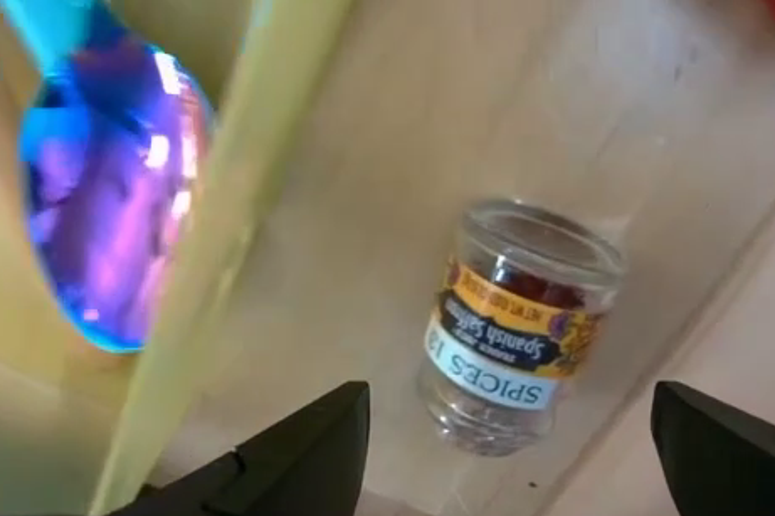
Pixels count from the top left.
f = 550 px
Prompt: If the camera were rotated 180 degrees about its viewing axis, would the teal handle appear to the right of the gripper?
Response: Yes

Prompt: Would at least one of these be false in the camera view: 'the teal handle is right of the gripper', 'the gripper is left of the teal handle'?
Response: Yes

